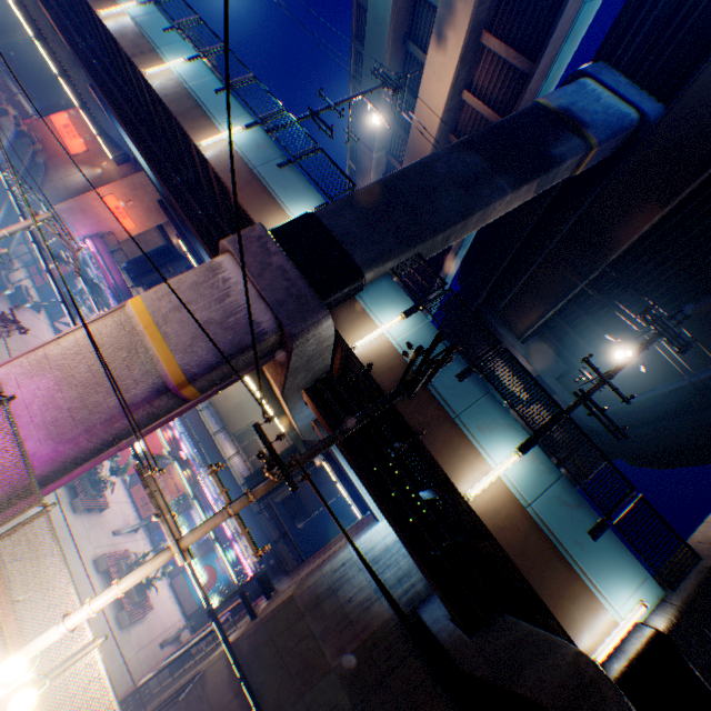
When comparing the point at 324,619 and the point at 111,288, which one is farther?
the point at 111,288

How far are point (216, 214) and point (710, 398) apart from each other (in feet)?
81.5

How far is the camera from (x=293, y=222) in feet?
37.2

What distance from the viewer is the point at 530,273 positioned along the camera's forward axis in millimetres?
22641

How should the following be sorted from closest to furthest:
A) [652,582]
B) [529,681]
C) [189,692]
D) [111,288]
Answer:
[529,681]
[652,582]
[189,692]
[111,288]

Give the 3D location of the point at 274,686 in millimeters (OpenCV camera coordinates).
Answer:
(-3241, 13299, 14305)

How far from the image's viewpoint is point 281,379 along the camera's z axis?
39.0ft

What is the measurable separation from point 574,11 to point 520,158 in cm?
800

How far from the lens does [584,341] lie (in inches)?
935

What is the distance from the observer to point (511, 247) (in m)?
21.4

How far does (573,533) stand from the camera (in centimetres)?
887

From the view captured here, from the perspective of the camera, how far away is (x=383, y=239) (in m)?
11.3

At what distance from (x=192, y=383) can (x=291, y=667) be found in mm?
13212

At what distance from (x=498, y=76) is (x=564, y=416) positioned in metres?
17.9

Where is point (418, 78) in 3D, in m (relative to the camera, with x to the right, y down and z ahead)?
(3.94, -17.41, 22.33)

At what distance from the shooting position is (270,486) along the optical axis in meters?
6.16

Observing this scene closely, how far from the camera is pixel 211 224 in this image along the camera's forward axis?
1636cm

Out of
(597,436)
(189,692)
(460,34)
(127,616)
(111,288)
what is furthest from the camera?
(111,288)

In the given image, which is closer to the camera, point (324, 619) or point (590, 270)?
point (324, 619)

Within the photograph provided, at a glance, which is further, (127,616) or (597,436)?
(597,436)

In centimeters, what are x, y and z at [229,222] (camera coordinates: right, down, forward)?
(-569, -599, 1603)

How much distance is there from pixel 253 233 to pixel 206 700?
58.6ft

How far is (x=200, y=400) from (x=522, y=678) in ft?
33.7
